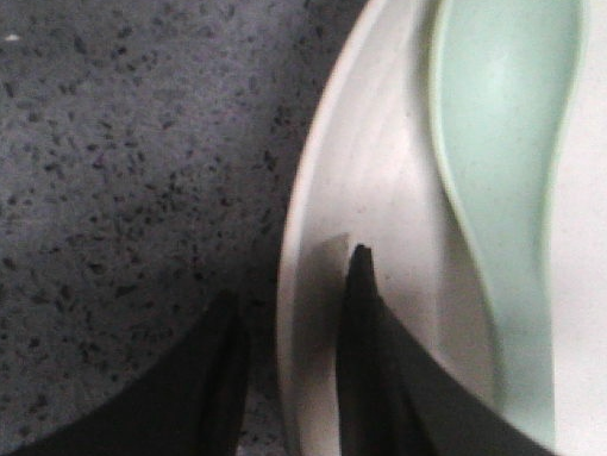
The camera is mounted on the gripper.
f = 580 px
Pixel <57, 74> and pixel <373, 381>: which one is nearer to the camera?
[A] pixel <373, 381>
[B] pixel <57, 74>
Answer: A
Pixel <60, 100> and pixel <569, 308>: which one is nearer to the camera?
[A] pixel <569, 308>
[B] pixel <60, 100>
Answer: B
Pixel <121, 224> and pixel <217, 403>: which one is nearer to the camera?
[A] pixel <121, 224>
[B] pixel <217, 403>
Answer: B
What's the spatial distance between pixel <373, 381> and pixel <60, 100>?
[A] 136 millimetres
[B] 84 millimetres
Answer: B
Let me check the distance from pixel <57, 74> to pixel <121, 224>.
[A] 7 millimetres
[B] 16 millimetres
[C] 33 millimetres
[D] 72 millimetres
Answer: C
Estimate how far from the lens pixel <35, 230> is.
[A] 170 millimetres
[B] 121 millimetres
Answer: B
